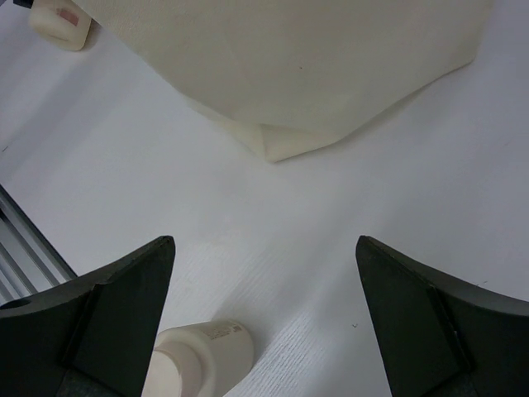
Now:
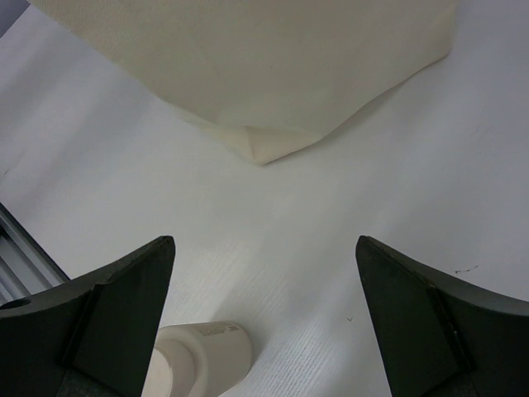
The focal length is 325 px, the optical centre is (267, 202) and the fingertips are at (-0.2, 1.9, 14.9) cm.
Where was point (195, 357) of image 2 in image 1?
[203, 361]
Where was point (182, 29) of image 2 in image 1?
[214, 23]
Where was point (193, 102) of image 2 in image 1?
[214, 98]
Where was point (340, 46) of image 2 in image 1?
[369, 51]
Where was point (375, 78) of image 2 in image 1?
[399, 83]
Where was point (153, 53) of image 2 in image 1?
[180, 46]
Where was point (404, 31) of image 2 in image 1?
[435, 37]
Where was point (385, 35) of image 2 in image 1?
[415, 41]
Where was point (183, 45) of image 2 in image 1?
[213, 39]
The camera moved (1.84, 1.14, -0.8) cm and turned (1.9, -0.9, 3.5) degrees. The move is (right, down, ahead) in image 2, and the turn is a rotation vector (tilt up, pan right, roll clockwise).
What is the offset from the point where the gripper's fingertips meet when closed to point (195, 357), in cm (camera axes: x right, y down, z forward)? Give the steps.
Match in image 1: (203, 361)
Lens distortion: small
Corrected for the turn = (203, 361) rotated by (-1.9, 0.9, -3.5) degrees = (218, 378)
Shift in x = 218 - 195 = 23 px
Pixels from centre = 218 - 267 = -49 px
Depth = (focal length * move right - pixels from centre * move ahead) / shift = (325 * 1.84 - (-49) * (-0.8)) / 23 = (598 - 39.2) / 23 = 558.8 / 23 = 24.3 cm
Right of the camera = (x - centre x) * depth / focal length = (195 - 267) * 24.3 / 325 = -5.4 cm
Down from the camera = (y - centre y) * depth / focal length = (357 - 202) * 24.3 / 325 = 11.6 cm
From the fingertips = (right, down, depth) - fingertips = (-5.4, 11.6, 24.3) - (-0.2, 1.9, 14.9) = (-5.2, 9.7, 9.4) cm
If I closed now, would that point be between the fingertips? no
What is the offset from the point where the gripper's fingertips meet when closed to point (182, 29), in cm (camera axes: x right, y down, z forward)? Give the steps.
Match in image 1: (214, 23)
Lens distortion: small
Corrected for the turn = (214, 23) rotated by (-1.9, 0.9, -3.5) degrees = (210, 41)
Shift in x = 210 - 182 = 28 px
Pixels from centre = 210 - 267 = -57 px
Depth = (focal length * move right - pixels from centre * move ahead) / shift = (325 * 1.84 - (-57) * (-0.8)) / 28 = (598 - 45.6) / 28 = 552.4 / 28 = 19.7 cm
Right of the camera ~ -5.3 cm
Down from the camera ~ -10.6 cm
From the fingertips = (right, down, depth) - fingertips = (-5.3, -10.6, 19.7) - (-0.2, 1.9, 14.9) = (-5.1, -12.5, 4.8) cm
If I closed now, would that point be between the fingertips? no
